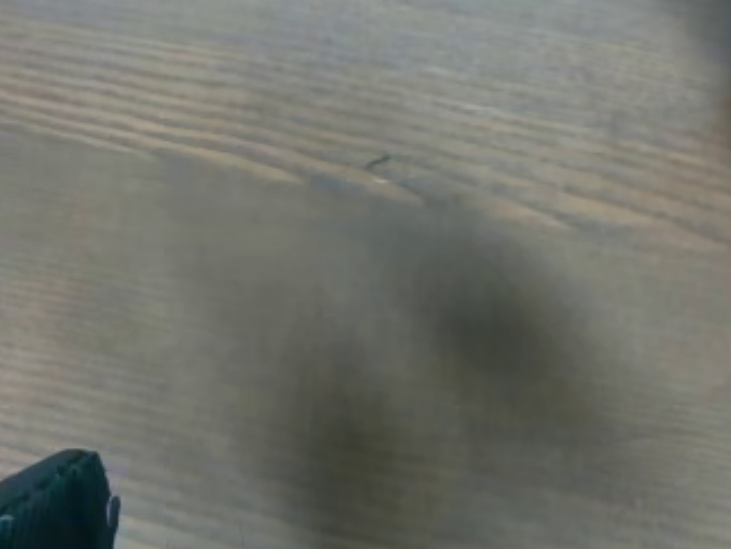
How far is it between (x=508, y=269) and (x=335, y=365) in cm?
9.4

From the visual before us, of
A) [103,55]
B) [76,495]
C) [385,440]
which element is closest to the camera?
[76,495]

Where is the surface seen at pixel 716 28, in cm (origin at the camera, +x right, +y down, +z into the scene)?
(22.2, -15.6, 43.6)

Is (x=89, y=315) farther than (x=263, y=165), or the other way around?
(x=263, y=165)

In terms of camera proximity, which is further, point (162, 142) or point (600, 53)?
point (600, 53)

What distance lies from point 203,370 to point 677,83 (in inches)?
12.08

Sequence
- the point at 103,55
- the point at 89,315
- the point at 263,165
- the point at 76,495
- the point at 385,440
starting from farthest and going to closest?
the point at 103,55 > the point at 263,165 > the point at 89,315 > the point at 385,440 > the point at 76,495

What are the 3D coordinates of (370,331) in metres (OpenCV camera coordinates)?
(0.003, 0.025, 0.340)

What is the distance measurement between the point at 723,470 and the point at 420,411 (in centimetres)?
13.2

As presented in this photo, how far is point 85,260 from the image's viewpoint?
0.360 m

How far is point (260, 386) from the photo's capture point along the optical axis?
32.8 centimetres

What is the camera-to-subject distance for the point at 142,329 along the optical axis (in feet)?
1.122

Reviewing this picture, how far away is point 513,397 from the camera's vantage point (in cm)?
32.3

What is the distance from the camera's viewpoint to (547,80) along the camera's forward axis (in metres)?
0.414

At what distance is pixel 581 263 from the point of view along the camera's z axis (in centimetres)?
35.4

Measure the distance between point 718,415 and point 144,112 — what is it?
32.3cm

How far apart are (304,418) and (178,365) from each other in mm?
60

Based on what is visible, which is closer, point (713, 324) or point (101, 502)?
point (101, 502)

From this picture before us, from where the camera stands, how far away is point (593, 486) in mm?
303

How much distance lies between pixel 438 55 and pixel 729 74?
17.7 centimetres

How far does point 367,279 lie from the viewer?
35.2 centimetres

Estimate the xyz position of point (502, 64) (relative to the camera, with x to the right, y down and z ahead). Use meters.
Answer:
(0.080, -0.122, 0.420)

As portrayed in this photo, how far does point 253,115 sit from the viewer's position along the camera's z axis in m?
0.403
